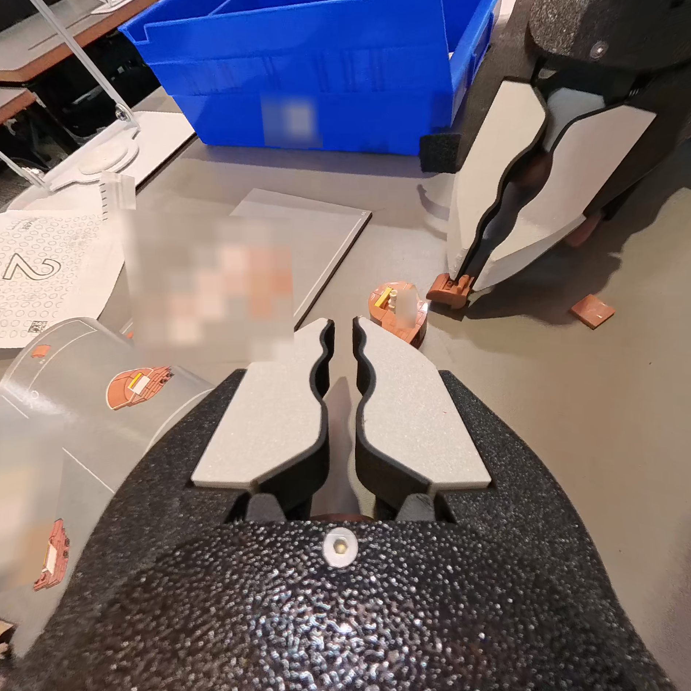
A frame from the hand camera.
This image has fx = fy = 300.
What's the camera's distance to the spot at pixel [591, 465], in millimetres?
About 136 millimetres.
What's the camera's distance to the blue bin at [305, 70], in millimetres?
About 233 millimetres.
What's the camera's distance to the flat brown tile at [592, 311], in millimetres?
About 167 millimetres.
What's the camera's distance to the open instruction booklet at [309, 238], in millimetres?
About 237 millimetres.
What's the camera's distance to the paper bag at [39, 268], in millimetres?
About 268 millimetres.
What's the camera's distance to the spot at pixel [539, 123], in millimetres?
About 136 millimetres.
